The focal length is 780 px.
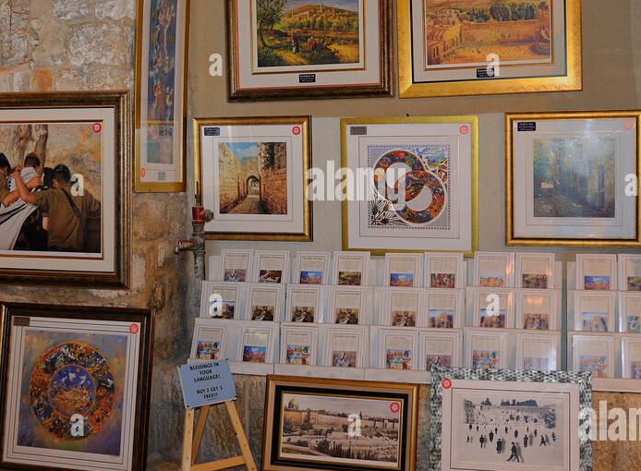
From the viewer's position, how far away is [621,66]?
385 cm

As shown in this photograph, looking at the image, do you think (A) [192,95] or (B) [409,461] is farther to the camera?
(A) [192,95]

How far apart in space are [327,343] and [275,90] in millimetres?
1435

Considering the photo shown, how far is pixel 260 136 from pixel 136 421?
166cm

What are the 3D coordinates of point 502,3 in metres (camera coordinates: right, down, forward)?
(0.94, -1.20, 3.97)

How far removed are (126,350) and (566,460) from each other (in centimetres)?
214

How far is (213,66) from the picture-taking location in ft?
14.7

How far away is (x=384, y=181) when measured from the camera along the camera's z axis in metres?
4.21

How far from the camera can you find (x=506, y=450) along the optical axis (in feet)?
11.6

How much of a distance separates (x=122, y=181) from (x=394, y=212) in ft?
4.67

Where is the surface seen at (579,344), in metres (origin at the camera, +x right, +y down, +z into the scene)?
(1.23, 0.51, 3.64)

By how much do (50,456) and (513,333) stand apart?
232cm

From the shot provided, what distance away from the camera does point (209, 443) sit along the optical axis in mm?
4021

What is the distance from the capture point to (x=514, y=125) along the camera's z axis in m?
3.98

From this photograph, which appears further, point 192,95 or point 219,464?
point 192,95

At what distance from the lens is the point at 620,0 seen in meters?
3.83

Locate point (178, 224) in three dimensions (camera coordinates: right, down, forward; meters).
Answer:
(-0.80, -0.06, 4.45)

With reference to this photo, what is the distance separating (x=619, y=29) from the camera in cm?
384

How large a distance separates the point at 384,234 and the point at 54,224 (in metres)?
1.72

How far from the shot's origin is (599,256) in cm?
383
